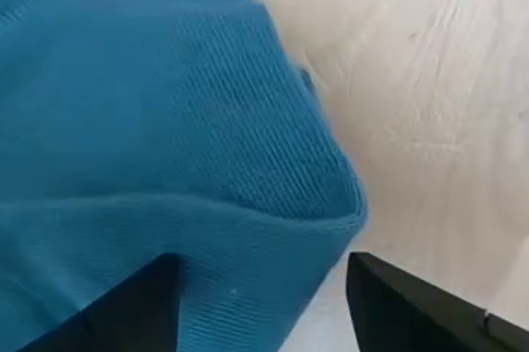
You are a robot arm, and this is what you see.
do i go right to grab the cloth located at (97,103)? no
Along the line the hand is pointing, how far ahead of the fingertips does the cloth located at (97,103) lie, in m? 0.017m
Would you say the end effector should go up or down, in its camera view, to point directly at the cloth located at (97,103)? up
